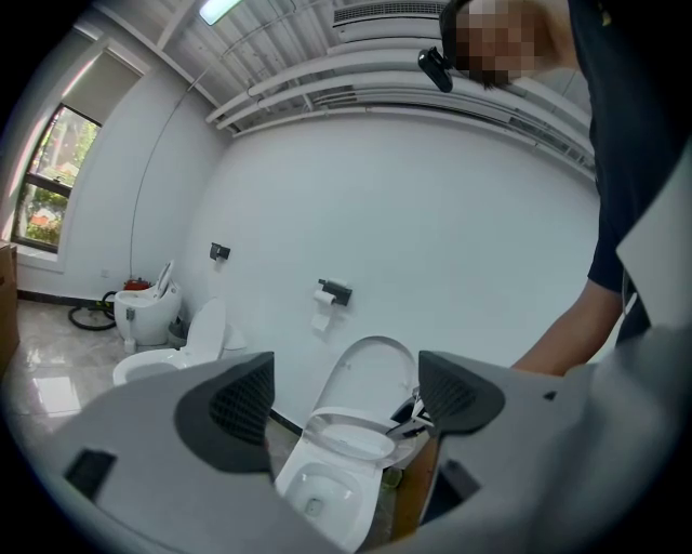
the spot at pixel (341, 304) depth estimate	34.5 inches.
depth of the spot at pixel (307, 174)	43.9 inches.
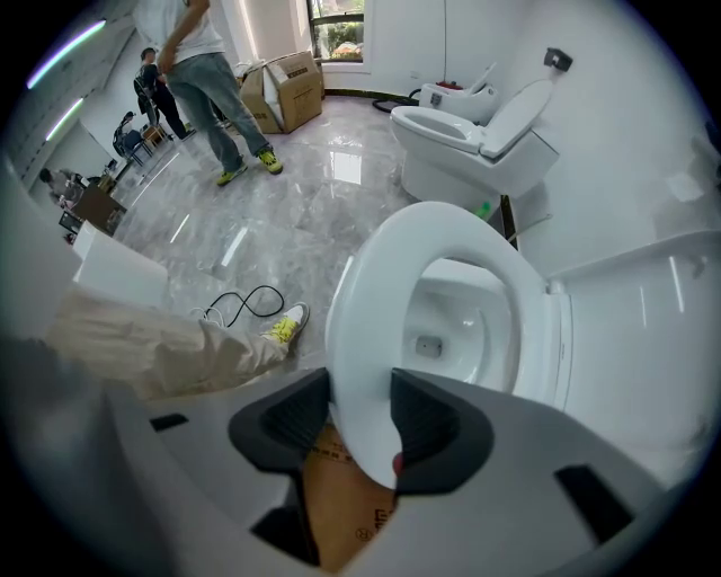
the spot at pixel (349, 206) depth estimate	35.6 inches.
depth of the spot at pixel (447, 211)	5.3 inches.
